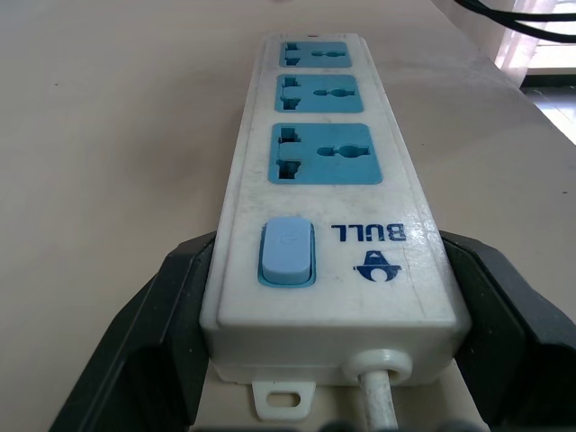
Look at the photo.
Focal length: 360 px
(1) depth from camera for the power strip at (329, 179)
Answer in millimeters.
Solution: 105 mm
(2) Where along the depth axis is the spot at pixel (393, 15), counting from the camera (millimeters)?
Solution: 316 mm
(3) From the spot at pixel (343, 334), how far is the power strip at (329, 179) (millimeters)?
Solution: 47 mm
